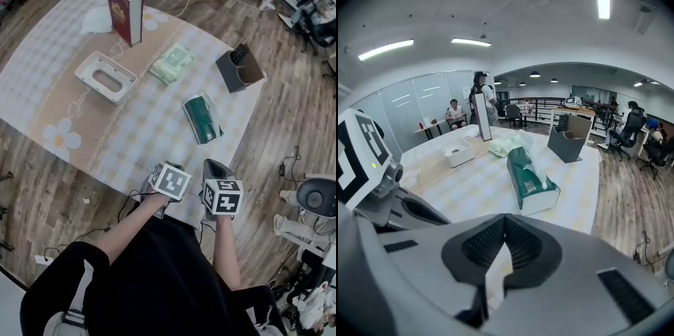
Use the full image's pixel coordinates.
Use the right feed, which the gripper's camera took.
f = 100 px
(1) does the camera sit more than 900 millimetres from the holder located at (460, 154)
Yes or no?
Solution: no
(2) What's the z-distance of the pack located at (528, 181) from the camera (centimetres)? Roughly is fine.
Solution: 18 centimetres
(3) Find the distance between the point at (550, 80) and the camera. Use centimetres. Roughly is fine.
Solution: 363 centimetres
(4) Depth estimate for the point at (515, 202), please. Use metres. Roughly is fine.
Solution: 0.25 metres
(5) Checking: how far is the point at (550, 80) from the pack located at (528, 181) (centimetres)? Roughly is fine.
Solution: 583 centimetres
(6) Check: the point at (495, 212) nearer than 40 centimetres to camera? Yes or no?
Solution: yes
